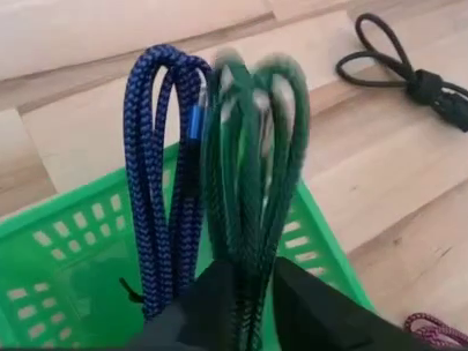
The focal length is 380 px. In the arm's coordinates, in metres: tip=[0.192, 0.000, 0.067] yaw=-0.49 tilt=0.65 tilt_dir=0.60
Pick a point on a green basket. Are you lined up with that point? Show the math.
Green basket: pixel (37, 260)
Spot straight below the gripper: (254, 276)
Gap right in the image ~ -0.066 m
Gap up in the image ~ 0.008 m
Image right, in the arm's axes = (cos(yaw), sin(yaw)) = (cos(-0.49), sin(-0.49)) = (0.882, -0.471)
Image up, in the arm's axes = (-sin(yaw), cos(yaw)) = (0.471, 0.882)
Move = gap right * image right + gap up * image up = -0.066 * (0.882, -0.471) + 0.008 * (0.471, 0.882) = (-0.054, 0.038) m
New position = tip + move = (0.192, 0.000) + (-0.054, 0.038) = (0.138, 0.038) m
Distance to move = sqrt((-0.054)**2 + 0.038**2) = 0.066 m
Lined up (within 0.02 m)? 0.066 >= 0.02, so no
